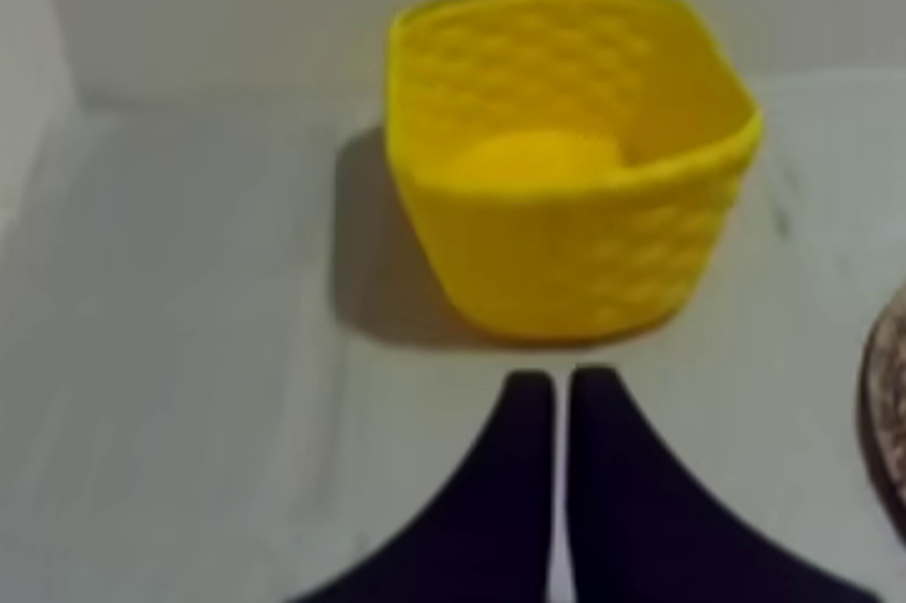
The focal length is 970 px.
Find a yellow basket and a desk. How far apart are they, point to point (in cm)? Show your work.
Yellow basket: pixel (571, 191), depth: about 44.6 cm
Desk: pixel (171, 454), depth: about 45.9 cm
Offset across the image: about 24.2 cm
Depth offset = 45.9 - 44.6 = 1.3 cm
Straight-line distance = sqrt(offset across the image^2 + depth offset^2) = sqrt(24.2^2 + 1.3^2) = 24.2 cm
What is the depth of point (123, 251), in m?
0.597
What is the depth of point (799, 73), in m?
0.762
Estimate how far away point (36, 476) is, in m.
0.442
